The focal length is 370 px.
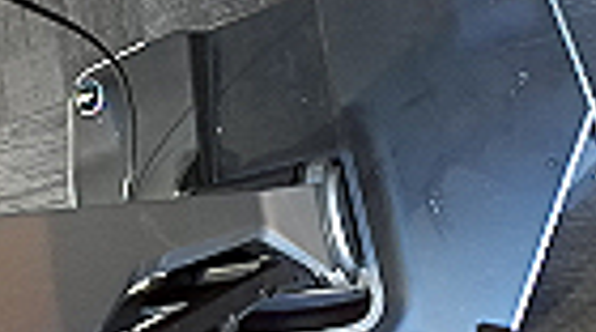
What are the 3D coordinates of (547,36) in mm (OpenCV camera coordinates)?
(243, -127, 360)

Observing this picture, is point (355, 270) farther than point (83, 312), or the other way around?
point (355, 270)

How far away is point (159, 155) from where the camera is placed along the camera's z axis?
507 millimetres

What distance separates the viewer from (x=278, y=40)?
0.51 m

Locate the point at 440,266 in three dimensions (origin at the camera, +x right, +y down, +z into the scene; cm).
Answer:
(14.0, 9.8, 36.6)

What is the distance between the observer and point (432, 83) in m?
0.39

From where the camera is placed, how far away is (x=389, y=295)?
14.90 inches

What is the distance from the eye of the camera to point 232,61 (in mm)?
536

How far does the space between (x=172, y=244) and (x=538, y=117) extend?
0.35m

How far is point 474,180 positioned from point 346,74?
0.590 ft

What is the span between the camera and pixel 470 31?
0.39 meters

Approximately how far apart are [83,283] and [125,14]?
792 mm

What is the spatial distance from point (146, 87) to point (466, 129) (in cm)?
42.7

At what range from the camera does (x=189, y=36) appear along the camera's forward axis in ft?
1.73

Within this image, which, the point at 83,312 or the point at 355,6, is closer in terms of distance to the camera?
the point at 83,312

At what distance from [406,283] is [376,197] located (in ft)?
0.29

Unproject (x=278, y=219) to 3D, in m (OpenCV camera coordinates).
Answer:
(-0.013, 0.037, 0.261)

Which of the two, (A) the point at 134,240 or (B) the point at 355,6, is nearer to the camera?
(A) the point at 134,240

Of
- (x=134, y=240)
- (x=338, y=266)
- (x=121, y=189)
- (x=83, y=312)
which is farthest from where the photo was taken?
(x=121, y=189)

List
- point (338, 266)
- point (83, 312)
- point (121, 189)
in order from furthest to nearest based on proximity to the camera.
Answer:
1. point (121, 189)
2. point (338, 266)
3. point (83, 312)

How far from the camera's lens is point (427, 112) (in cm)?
39.1

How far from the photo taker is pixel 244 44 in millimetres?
536

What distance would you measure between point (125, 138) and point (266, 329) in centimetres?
33.0
